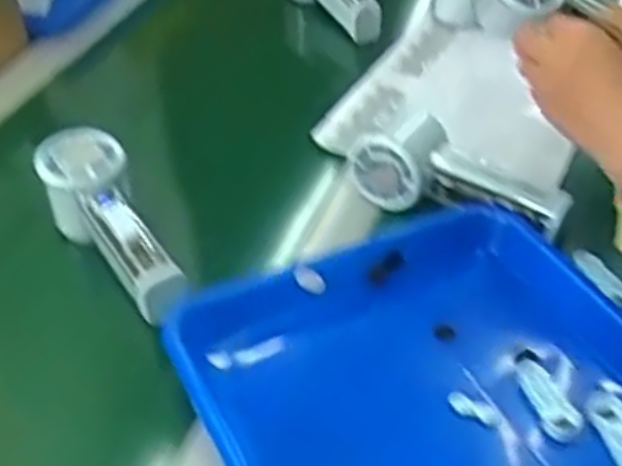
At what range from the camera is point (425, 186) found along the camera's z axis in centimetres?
63.6

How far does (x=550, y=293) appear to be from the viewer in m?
0.553

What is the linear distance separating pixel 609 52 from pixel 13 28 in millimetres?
534

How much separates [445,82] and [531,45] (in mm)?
219

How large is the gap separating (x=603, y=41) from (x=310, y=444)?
30.6 centimetres

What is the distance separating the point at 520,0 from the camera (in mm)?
613

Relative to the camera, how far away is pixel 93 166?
61.3cm

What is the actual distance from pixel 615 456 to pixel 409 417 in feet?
0.396

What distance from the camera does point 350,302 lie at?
1.846 feet

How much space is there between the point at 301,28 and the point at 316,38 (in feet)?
0.074

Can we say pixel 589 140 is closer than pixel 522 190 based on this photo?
Yes

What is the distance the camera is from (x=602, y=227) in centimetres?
61.6

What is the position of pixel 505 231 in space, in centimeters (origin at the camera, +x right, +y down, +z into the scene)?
(12.9, -0.1, 59.1)

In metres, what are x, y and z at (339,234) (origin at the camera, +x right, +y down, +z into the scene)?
(0.022, 0.001, 0.680)

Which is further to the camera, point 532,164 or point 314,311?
point 532,164

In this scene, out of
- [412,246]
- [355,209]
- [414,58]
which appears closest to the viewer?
[412,246]

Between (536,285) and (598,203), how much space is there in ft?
0.300

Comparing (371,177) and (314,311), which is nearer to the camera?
(314,311)

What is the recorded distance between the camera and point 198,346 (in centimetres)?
52.3

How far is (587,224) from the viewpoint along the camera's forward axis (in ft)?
2.038

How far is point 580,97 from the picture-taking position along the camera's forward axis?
547 millimetres

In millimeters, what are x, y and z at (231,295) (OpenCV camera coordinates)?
(-47, 37, 541)

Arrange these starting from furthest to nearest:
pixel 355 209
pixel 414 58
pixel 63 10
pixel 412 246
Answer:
pixel 63 10, pixel 414 58, pixel 355 209, pixel 412 246
